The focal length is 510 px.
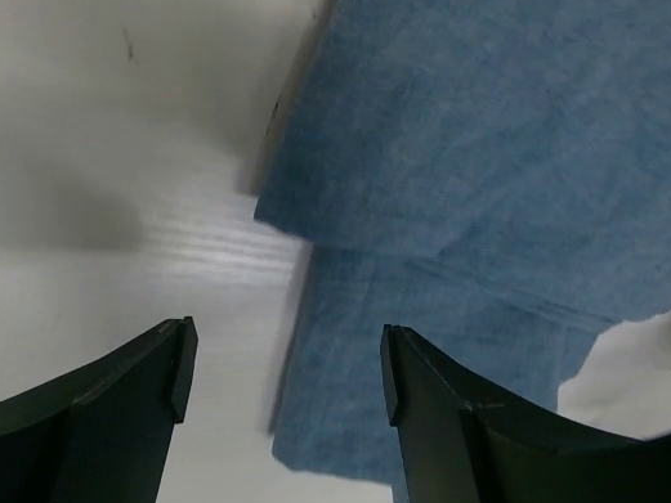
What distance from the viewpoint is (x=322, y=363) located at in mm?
218

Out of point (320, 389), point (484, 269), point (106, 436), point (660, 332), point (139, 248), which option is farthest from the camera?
point (660, 332)

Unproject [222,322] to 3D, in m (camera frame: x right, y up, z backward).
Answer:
(-0.041, -0.026, -0.181)

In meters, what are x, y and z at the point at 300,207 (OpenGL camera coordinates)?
(-0.012, 0.014, -0.166)

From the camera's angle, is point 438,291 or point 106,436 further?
point 438,291

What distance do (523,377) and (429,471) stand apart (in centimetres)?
14.1

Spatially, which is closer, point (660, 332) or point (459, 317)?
point (459, 317)

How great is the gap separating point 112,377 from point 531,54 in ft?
0.504

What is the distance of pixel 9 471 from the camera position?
0.061m

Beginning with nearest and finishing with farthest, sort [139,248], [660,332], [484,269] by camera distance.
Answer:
1. [139,248]
2. [484,269]
3. [660,332]

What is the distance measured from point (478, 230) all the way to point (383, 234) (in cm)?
4.0

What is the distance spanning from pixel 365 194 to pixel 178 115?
0.067 meters

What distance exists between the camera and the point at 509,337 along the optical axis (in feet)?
0.722

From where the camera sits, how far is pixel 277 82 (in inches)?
5.61

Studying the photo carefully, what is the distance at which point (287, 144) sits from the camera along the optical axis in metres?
0.151

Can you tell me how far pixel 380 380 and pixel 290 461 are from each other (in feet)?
0.194

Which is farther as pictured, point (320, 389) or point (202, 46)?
point (320, 389)

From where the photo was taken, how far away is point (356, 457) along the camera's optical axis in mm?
232

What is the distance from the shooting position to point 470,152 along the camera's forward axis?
17.6cm

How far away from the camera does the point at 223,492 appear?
0.796 feet

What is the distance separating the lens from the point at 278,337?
0.200 meters

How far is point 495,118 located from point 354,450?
0.507 ft

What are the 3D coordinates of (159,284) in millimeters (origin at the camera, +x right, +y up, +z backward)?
(-56, -11, -158)
